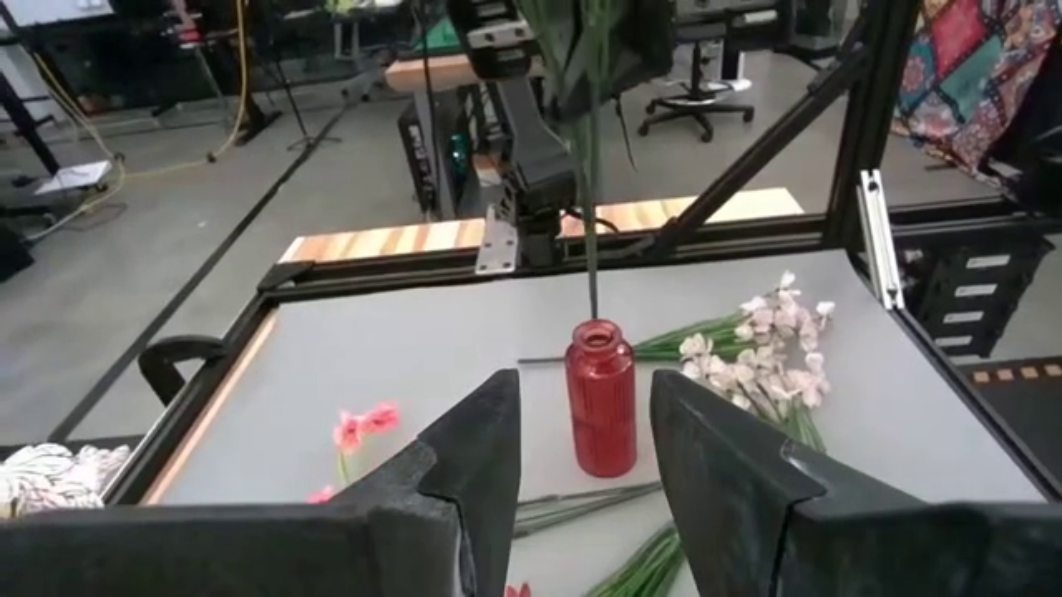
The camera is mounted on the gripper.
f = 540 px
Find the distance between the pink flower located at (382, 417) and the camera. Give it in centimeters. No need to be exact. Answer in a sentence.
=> The scene depth at the pink flower located at (382, 417) is 47 cm.
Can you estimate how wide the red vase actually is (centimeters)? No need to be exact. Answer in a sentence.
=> Width-wise, the red vase comes in at 5 cm.
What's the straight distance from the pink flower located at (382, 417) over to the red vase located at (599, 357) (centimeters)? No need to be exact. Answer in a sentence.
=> The pink flower located at (382, 417) and the red vase located at (599, 357) are 21 cm apart.
